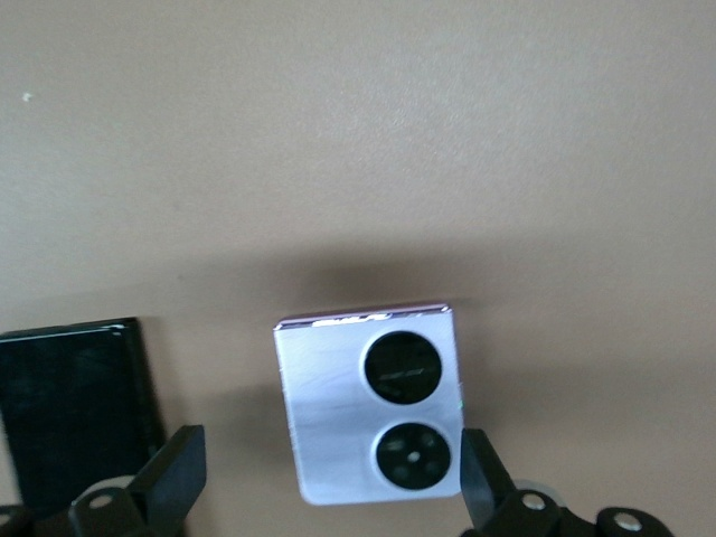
gripper-frame vertical shift to the lilac phone located at <371, 404>: 0.006 meters up
the lilac phone located at <371, 404> left-right relation to gripper: Right
the lilac phone located at <371, 404> along-axis offset from the fingertips: 0.018 meters
the slab located at <73, 408> side relative to gripper (left/right): Left
